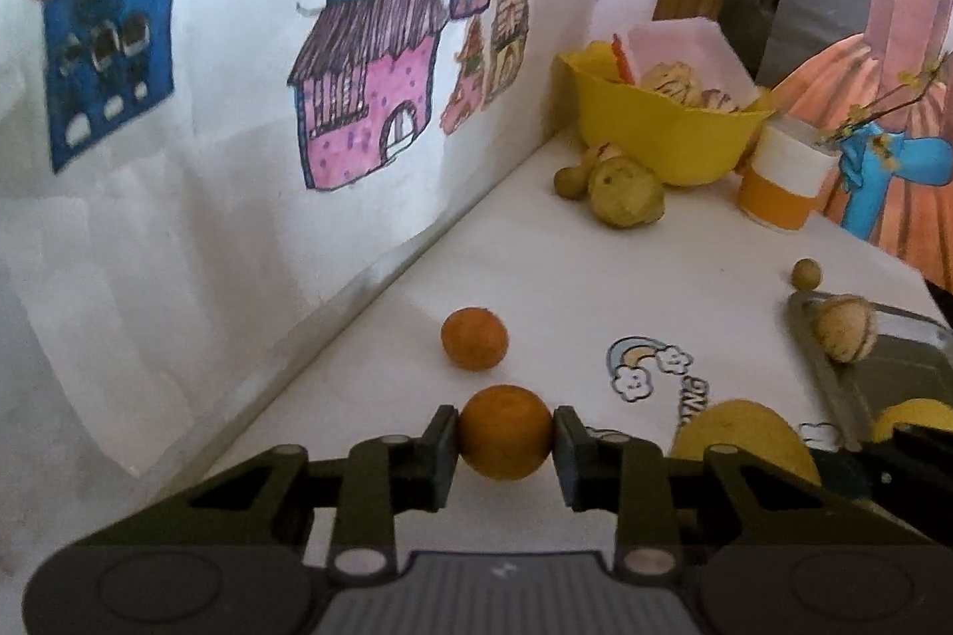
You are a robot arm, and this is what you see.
the small brown fruit seen at 473,334 width estimate: 2.8 cm
direct distance the orange dress seen at 912,229–the white-and-orange cup seen at 787,172: 54.2 cm
the yellow bowl seen at 691,145 ↔ the small brown fruit seen at 473,334 distance: 29.3 cm
the white-and-orange cup camera distance: 39.9 cm
